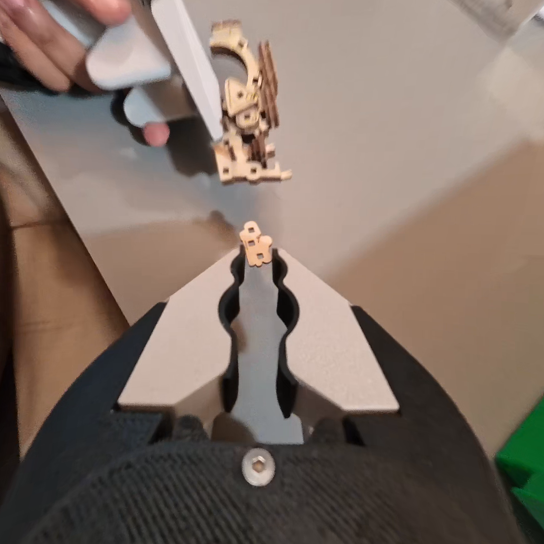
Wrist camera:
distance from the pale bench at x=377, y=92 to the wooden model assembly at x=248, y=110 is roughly 16.1 cm
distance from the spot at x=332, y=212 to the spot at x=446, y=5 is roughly 29.9 cm
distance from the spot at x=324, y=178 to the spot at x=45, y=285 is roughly 22.7 cm
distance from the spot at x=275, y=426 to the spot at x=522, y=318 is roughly 18.1 cm
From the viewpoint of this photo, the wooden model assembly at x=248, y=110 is 14.6 cm away.
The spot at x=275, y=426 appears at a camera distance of 14.9 cm.
